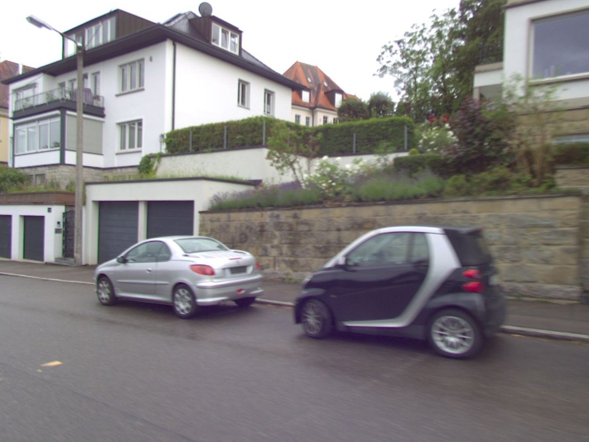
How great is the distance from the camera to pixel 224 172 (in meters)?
17.5

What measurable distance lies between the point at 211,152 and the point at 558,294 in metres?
12.7

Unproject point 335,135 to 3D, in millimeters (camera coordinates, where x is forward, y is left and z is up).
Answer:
(18671, -1594, 3267)

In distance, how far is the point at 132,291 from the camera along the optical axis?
28.5 feet

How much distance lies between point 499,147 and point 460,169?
3.39 ft

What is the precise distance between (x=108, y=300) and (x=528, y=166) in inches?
376

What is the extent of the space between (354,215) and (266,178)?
624cm

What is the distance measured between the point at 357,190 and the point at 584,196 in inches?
186

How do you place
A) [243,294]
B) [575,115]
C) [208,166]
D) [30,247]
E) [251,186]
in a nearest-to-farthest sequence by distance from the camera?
[243,294] → [575,115] → [251,186] → [208,166] → [30,247]

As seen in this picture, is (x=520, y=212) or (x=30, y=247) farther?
(x=30, y=247)

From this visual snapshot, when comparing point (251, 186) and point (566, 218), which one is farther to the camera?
point (251, 186)

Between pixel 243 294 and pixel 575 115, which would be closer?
pixel 243 294

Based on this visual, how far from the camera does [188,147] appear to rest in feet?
63.7

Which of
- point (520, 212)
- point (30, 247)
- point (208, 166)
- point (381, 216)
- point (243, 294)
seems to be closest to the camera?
point (243, 294)

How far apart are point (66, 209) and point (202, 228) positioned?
926 cm

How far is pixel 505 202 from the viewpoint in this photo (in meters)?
9.07

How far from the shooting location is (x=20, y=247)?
21249 millimetres

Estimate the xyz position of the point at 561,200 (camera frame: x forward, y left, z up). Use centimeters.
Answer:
(854, -474, 35)

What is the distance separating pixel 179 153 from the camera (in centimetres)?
1963

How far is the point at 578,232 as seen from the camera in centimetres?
837

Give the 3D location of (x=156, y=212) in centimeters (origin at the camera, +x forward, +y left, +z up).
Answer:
(1586, 468, 28)

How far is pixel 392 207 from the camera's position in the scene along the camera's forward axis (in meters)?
10.4

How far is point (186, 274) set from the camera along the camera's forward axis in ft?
25.5
